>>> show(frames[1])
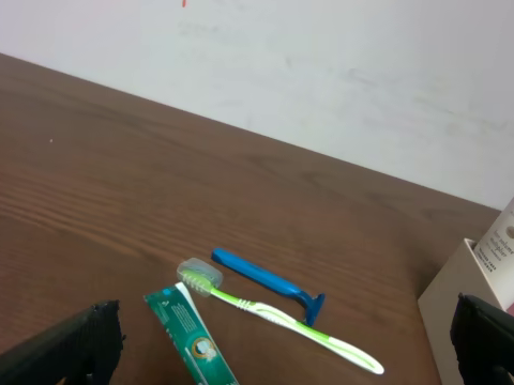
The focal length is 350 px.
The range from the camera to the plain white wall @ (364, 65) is 53 cm.
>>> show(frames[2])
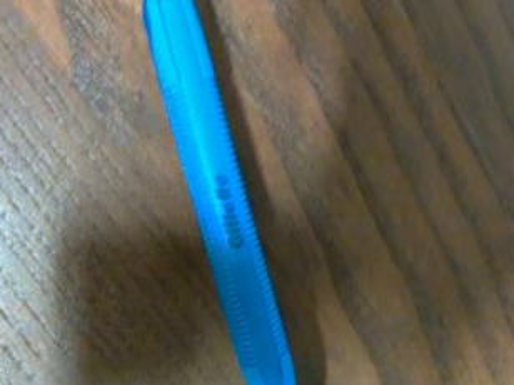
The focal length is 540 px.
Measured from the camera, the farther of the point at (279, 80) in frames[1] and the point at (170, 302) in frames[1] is the point at (279, 80) in frames[1].
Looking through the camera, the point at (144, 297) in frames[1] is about 28 cm away.
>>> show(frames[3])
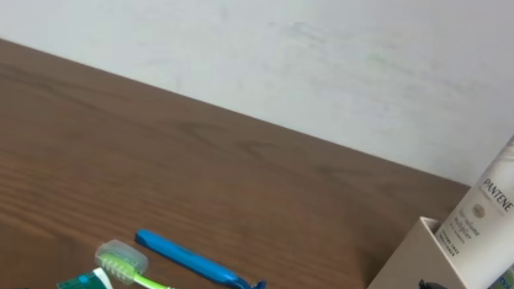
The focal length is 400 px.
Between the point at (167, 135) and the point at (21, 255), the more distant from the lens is the point at (167, 135).
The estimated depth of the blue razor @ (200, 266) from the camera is 31 cm.
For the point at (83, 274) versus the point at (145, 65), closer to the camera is the point at (83, 274).
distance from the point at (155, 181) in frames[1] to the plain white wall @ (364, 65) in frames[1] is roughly 36 cm
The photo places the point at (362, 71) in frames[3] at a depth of 60 cm.
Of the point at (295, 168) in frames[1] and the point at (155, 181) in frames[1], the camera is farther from the point at (295, 168) in frames[1].
